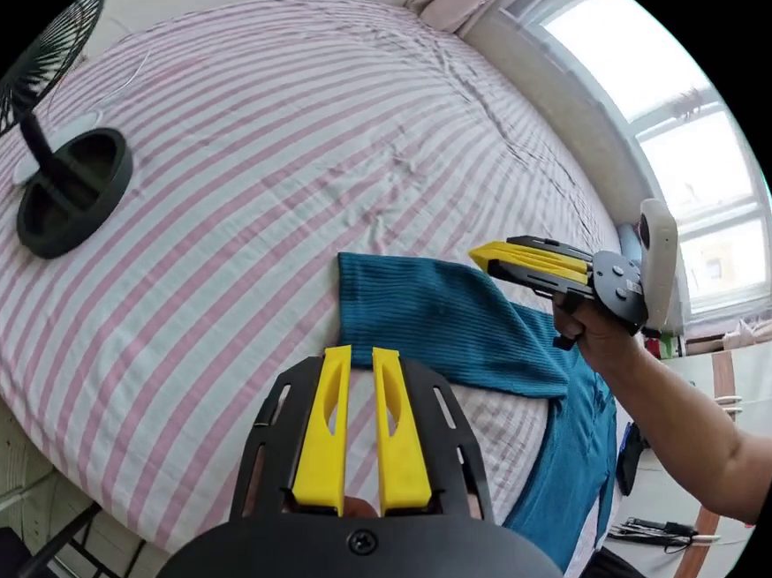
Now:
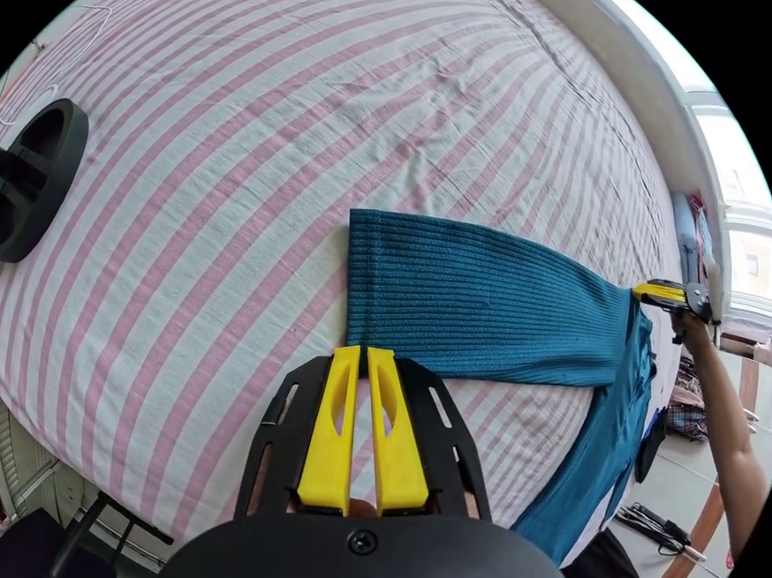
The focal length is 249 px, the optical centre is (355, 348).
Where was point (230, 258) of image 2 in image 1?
[245, 285]
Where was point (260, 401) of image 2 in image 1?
[258, 395]
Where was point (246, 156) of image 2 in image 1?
[261, 216]
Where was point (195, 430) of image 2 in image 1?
[201, 417]
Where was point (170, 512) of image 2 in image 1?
[161, 508]
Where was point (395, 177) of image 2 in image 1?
[360, 237]
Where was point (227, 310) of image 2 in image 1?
[240, 321]
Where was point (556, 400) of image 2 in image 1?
[509, 408]
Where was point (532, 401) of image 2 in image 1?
[485, 408]
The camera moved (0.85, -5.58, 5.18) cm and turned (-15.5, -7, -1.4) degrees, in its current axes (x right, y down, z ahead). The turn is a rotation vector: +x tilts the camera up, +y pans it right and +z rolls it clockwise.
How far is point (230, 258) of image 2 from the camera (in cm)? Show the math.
Match in image 1: (245, 285)
Lens distortion: too large to triangulate
Depth by eye ≈ 14.3 cm
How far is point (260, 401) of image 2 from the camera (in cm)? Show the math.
Match in image 1: (258, 395)
Lens distortion: small
Corrected for the turn = (258, 395) rotated by (15.5, 7, 1.4) degrees = (292, 325)
Disparity in y = 325 - 401 = -76 px
Pixels from centre = 325 - 348 = -23 px
Depth = (focal length · move down - pixels from centre · move ahead) / disparity = (249 · (-5.58) - (-23) · 5.18) / (-76) = (-1389.42 - (-119.14)) / (-76) = -1270.28 / (-76) = 16.7 cm
